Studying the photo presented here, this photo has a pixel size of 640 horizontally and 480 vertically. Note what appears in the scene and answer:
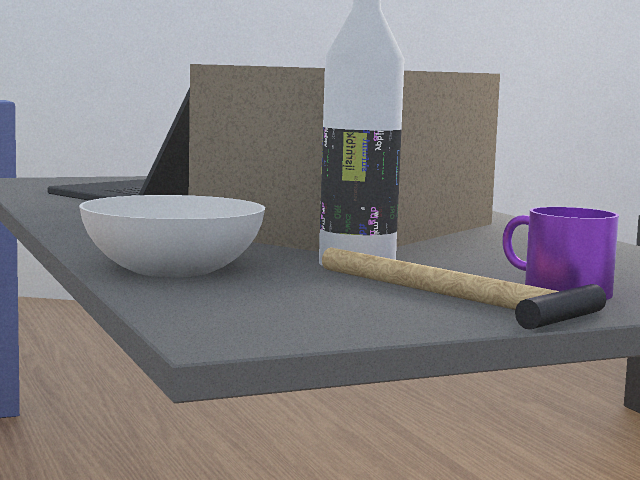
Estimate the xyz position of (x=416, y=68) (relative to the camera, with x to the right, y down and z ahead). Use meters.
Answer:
(0.380, -0.676, 4.202)

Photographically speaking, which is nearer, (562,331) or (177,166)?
(562,331)

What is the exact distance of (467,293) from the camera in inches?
40.48

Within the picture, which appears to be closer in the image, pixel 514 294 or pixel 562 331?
pixel 562 331

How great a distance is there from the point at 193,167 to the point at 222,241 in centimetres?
33.3

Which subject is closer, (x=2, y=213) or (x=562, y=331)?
(x=562, y=331)

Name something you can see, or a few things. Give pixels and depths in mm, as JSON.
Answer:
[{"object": "hammer", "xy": [473, 287], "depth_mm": 1022}, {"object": "mug", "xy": [566, 247], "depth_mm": 1046}]

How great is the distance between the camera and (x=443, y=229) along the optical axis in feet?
4.749

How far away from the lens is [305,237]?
4.268 ft

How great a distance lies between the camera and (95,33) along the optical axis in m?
4.401

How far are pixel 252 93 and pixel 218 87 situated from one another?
55 millimetres

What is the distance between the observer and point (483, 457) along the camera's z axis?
2866 millimetres

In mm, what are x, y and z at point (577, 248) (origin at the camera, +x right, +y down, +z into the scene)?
(252, 8, 1043)

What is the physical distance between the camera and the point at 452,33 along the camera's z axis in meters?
4.159

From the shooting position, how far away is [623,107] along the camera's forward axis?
409.3 cm

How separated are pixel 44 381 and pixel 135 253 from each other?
2494 mm

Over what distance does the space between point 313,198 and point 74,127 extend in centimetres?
337.7

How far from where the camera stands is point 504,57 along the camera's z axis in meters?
4.139
